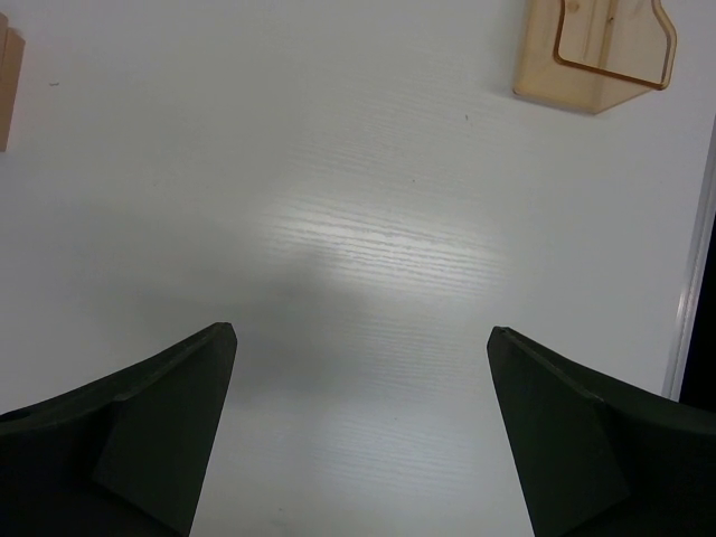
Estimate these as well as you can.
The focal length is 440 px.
[request] Which is farther from the spot the photo was taken from, pixel (219, 473) or pixel (561, 473)?
[reply] Pixel (219, 473).
[request] Please report the distance between the lens and pixel (619, 453). Use inches.
[reply] 2.9 inches.
[request] Which of pixel (144, 107) and pixel (604, 219) is the camera farther from?
[reply] Pixel (604, 219).
[request] If I'm looking through this camera, how far away is pixel (163, 212) in inches?
[reply] 11.8 inches.
